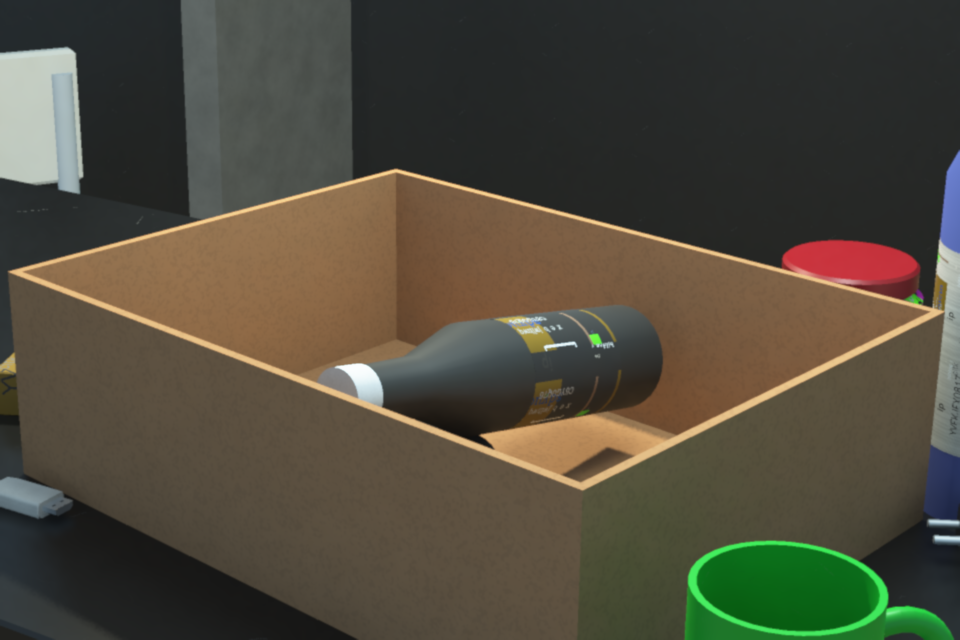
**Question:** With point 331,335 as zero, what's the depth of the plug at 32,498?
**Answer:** -0.207 metres

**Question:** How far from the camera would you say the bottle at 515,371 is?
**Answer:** 0.928 metres

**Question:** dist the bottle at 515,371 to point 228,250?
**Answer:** 0.244 metres

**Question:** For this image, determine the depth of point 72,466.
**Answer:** 0.984 metres

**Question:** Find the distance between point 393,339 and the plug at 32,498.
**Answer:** 0.322 metres

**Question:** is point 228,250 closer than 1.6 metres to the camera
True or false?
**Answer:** true

